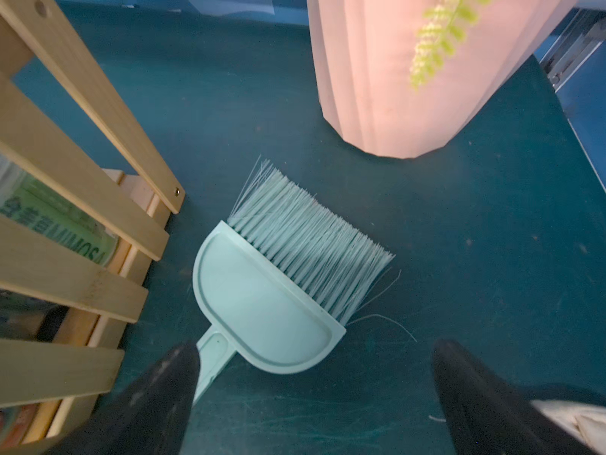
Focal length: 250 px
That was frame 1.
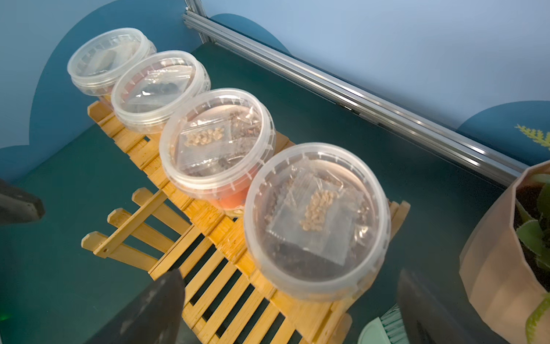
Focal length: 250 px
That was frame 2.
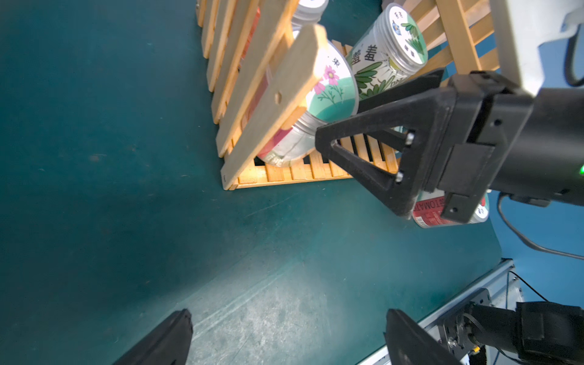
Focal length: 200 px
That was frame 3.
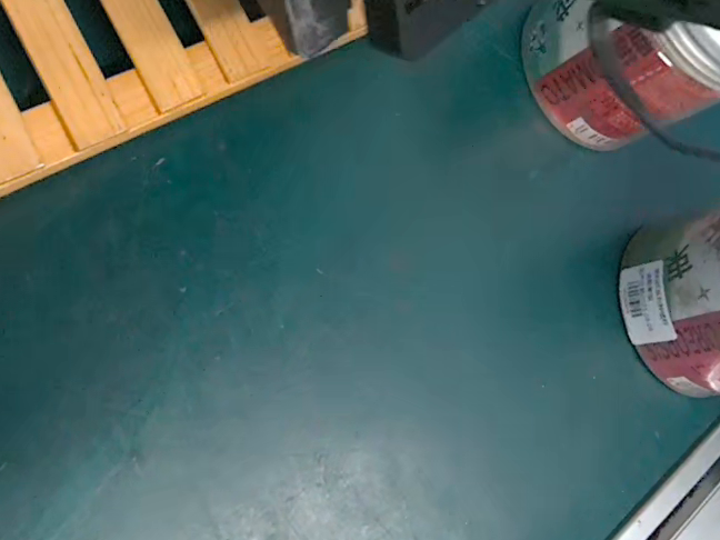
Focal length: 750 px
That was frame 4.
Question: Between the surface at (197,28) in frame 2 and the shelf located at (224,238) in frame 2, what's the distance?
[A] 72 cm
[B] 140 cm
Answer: [A]

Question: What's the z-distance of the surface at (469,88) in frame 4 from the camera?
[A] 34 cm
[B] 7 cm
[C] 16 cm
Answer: [A]

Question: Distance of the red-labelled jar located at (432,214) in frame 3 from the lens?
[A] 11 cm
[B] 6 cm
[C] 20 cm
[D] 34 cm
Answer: [D]

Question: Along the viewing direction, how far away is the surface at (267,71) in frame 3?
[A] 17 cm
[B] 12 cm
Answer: [B]

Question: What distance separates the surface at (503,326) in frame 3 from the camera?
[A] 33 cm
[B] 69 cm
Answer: [A]

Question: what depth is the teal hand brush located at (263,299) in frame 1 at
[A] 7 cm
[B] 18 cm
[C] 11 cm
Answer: [B]

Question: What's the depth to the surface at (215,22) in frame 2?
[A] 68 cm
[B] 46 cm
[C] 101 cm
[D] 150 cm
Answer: [A]

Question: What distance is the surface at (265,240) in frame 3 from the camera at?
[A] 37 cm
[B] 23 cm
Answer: [B]

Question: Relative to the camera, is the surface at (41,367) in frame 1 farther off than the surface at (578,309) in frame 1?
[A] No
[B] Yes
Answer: [A]

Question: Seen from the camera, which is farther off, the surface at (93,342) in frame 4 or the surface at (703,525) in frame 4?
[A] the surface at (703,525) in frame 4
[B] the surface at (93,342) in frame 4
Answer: [A]

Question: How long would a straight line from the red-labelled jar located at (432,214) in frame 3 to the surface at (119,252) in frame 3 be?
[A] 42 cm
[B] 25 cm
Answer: [A]

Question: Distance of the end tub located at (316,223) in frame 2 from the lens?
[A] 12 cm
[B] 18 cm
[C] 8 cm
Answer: [A]

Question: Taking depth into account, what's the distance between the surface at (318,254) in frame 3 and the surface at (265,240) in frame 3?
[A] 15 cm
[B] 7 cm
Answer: [B]

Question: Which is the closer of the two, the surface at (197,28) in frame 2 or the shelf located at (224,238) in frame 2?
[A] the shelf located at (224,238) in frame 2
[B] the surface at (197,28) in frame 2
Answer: [A]

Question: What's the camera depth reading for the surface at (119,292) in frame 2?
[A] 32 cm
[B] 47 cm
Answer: [B]

